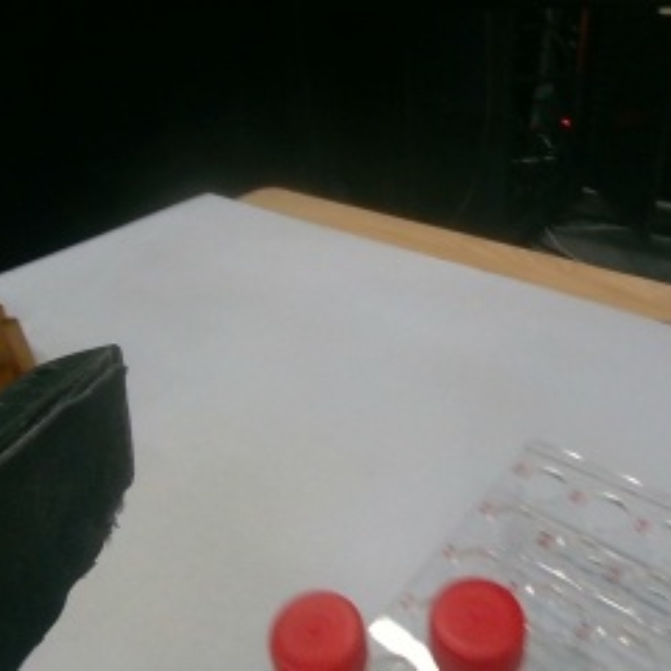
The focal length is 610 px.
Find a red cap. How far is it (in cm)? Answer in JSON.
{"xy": [317, 636], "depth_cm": 12.8}
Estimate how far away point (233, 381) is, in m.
0.423
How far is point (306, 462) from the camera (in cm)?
35.1
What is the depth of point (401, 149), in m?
1.680
